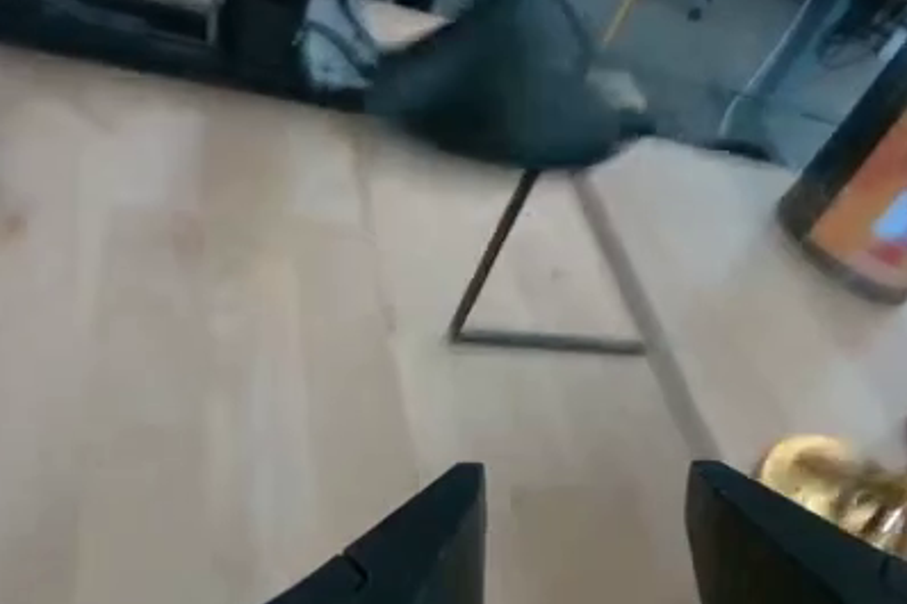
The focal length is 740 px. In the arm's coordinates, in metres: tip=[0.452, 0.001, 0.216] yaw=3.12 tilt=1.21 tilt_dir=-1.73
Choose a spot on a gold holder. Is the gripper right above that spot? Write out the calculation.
Gold holder: at (878, 500)
Going straight down, the gripper lands: below the picture
Error right in the picture ≈ 0.116 m
Error up in the picture ≈ 0.061 m
Picture right, in the arm's axes = (cos(yaw), sin(yaw)) = (cos(3.12), sin(3.12)) = (-1.000, 0.022)
Picture up, in the arm's axes = (-sin(yaw), cos(yaw)) = (-0.022, -1.000)
Move = error right × picture right + error up × picture up = 0.116 × (-1.000, 0.022) + 0.061 × (-0.022, -1.000) = (-0.117, -0.058) m
Target = tip + move = (0.452, 0.001) + (-0.117, -0.058) = (0.335, -0.057) m
Distance to move = √((-0.117)² + (-0.058)²) = 0.131 m
Lined up (within 0.02 m)? 0.131 ≥ 0.02, so no
